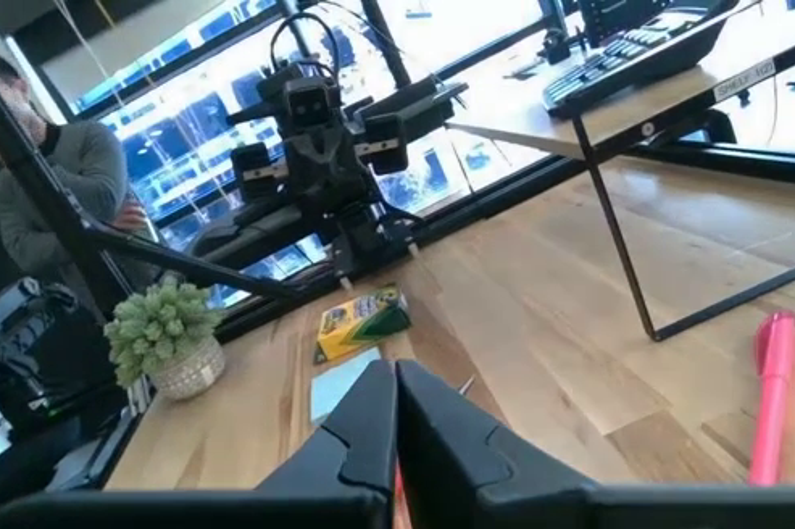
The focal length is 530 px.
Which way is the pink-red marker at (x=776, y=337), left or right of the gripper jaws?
Right
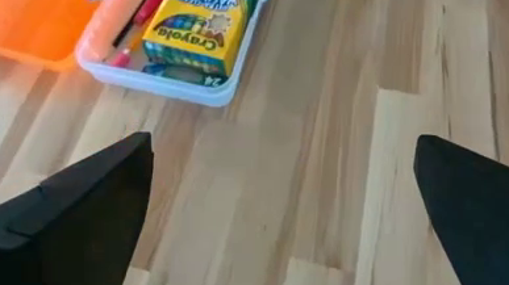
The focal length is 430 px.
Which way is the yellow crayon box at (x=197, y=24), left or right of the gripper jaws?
Left
